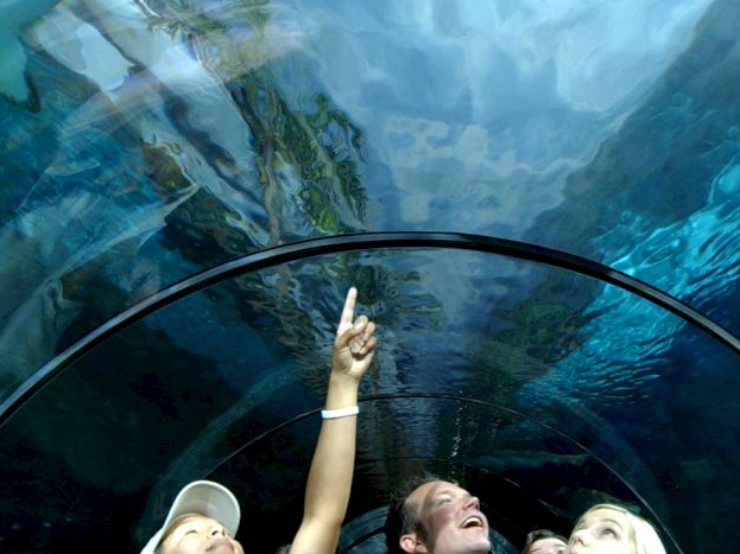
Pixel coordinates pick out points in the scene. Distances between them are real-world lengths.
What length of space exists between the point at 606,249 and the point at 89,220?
279cm

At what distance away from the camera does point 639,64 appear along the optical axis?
5291 millimetres

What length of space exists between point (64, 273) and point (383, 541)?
386 inches

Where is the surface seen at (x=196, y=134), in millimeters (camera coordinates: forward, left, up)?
(5788, 829, 682)

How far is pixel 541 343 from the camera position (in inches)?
320

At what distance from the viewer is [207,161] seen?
236 inches

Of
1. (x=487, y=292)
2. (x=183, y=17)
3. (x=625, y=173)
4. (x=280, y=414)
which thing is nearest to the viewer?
(x=183, y=17)

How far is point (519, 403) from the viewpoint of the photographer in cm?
951

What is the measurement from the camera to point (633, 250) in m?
6.57

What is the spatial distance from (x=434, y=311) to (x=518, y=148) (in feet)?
7.53

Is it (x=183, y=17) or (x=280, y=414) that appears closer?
(x=183, y=17)

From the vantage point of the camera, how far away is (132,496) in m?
9.02

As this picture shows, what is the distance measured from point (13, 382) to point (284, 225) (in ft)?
5.61

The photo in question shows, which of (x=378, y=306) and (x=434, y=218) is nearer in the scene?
(x=434, y=218)

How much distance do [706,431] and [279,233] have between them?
3354mm

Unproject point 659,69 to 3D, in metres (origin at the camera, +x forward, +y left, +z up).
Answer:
(5.31, -1.31, 0.94)

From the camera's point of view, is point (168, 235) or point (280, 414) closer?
point (168, 235)

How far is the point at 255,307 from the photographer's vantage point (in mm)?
7713

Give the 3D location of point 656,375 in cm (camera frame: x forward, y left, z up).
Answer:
(786, -193, -66)

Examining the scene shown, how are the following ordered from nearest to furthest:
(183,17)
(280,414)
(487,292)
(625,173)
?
1. (183,17)
2. (625,173)
3. (487,292)
4. (280,414)

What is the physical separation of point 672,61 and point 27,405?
4.23m

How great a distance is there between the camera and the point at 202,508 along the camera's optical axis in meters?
3.72

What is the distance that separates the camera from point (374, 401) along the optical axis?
9917mm
